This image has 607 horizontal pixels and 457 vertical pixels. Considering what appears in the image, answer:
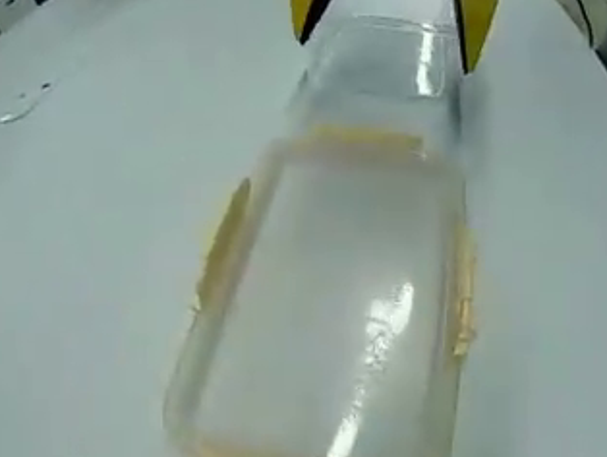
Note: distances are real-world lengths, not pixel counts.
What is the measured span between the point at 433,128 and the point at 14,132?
1.225 ft

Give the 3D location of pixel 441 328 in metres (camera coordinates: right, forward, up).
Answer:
(0.057, 0.158, -0.039)

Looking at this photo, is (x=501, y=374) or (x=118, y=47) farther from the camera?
(x=118, y=47)

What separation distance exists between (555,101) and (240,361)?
0.290 metres

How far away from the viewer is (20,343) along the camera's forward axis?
0.173m

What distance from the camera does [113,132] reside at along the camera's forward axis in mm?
280

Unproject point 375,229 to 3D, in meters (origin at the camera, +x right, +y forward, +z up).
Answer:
(0.034, 0.193, 0.000)

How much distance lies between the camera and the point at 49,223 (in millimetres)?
227

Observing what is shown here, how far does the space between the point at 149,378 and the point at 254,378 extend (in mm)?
46

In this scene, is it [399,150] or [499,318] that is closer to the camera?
[499,318]

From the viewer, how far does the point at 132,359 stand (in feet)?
0.530

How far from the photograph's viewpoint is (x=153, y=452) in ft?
0.442

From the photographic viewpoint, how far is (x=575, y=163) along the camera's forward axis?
0.218 m

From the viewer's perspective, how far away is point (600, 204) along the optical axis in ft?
0.643

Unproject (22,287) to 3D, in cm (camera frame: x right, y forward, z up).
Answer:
(-16.4, 19.7, -2.6)

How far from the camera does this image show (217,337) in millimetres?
164

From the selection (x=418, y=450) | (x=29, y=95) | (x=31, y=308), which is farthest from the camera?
(x=29, y=95)

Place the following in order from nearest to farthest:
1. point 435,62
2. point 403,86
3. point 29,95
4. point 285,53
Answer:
point 403,86 < point 435,62 < point 285,53 < point 29,95

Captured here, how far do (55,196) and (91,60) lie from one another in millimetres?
242

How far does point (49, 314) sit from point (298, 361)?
135 millimetres

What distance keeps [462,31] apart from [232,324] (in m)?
0.179

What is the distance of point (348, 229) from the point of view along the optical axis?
19.4 cm
